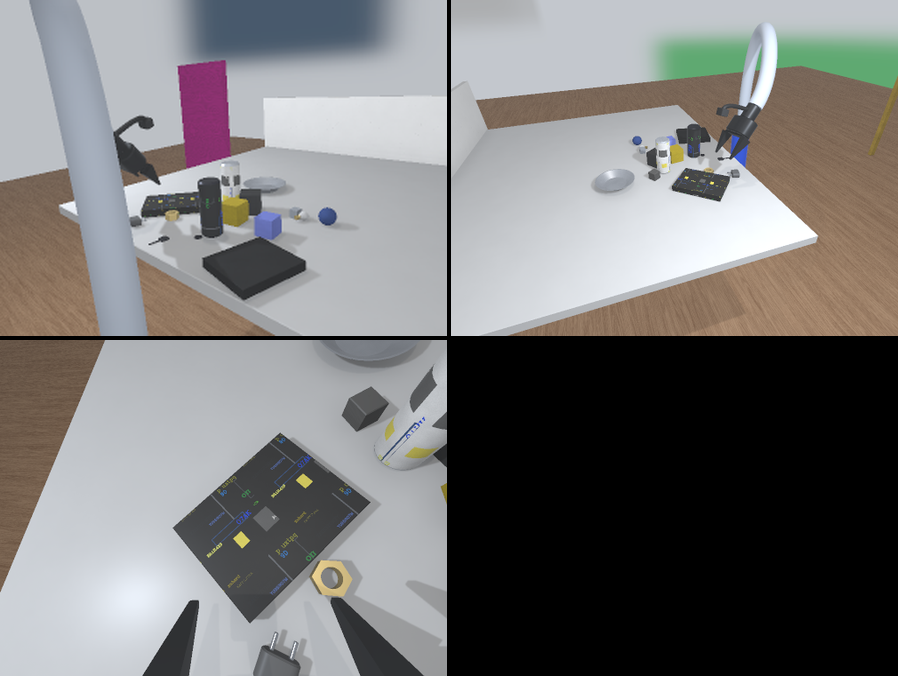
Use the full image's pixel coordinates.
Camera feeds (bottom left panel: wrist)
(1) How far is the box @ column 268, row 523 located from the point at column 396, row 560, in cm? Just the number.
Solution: 13.4
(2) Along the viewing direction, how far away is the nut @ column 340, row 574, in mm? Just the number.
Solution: 202
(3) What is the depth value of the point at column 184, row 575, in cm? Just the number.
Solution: 24.7
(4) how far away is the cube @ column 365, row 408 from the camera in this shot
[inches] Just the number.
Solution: 9.1
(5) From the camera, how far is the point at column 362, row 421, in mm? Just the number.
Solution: 240
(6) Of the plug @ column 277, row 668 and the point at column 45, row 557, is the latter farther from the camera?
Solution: Yes
